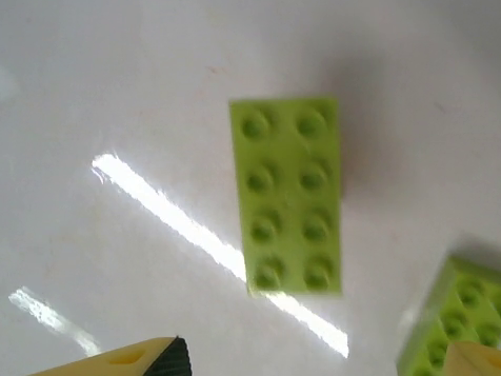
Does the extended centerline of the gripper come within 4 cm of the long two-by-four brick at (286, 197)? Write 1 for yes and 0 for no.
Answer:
1
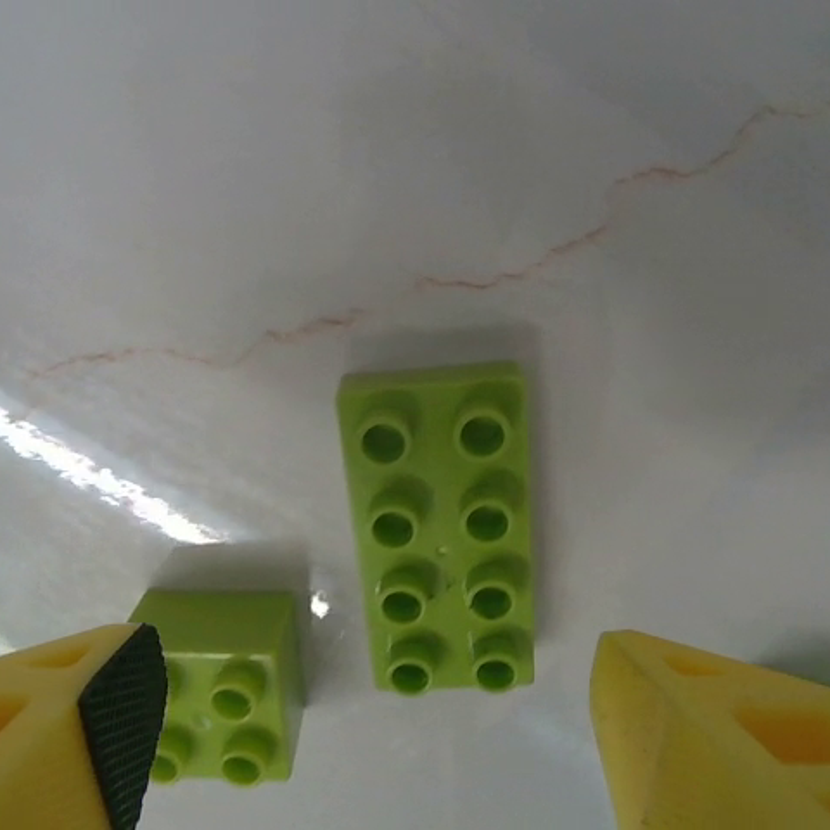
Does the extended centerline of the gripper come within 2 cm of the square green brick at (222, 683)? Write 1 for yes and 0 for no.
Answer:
0
